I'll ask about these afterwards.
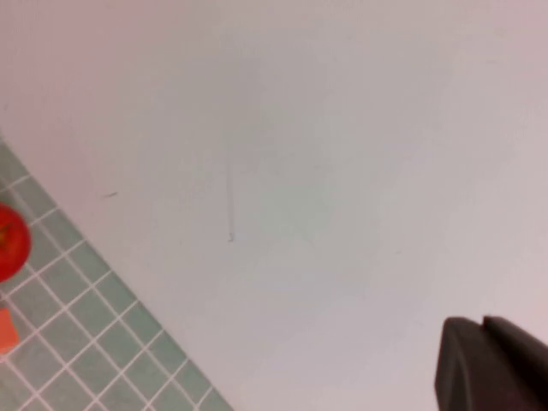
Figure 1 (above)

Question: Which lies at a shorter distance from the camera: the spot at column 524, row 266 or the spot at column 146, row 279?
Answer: The closer one is the spot at column 524, row 266.

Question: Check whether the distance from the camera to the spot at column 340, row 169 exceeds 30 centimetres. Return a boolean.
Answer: True

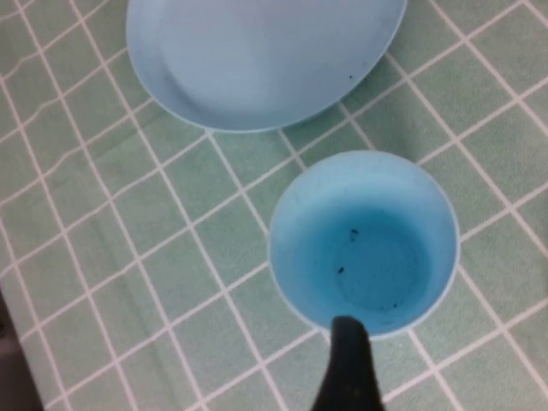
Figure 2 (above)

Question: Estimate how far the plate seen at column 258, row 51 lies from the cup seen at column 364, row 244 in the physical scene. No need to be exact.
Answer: 15 centimetres

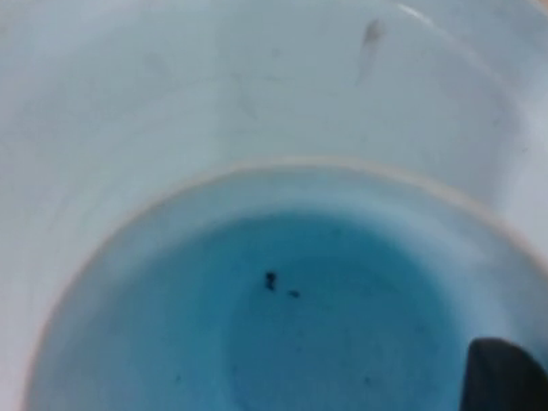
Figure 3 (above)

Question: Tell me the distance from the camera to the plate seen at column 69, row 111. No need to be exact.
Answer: 21 centimetres, roughly.

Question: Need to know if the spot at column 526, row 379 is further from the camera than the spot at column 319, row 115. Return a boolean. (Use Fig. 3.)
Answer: False

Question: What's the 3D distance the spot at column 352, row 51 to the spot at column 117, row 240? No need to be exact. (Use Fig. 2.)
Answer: It's about 20 centimetres.

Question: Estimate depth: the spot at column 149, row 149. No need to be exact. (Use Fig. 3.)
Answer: 21 centimetres or so.

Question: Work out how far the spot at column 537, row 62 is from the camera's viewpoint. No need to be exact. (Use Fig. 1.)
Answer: 32 centimetres.

